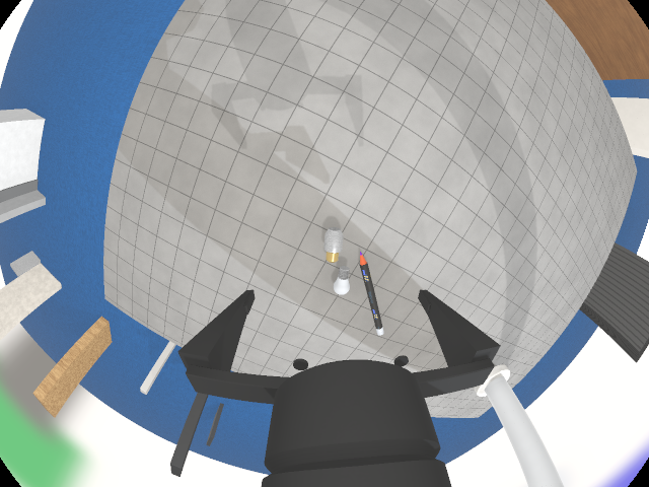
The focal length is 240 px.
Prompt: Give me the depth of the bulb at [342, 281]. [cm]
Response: That's 27.0 cm.

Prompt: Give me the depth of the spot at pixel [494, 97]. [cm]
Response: That's 20.6 cm.

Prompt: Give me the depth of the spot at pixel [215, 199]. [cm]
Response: That's 24.9 cm.

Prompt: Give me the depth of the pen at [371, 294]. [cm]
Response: That's 28.5 cm.

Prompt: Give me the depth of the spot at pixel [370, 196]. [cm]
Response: That's 25.2 cm.

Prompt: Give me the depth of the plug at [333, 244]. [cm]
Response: That's 25.0 cm.

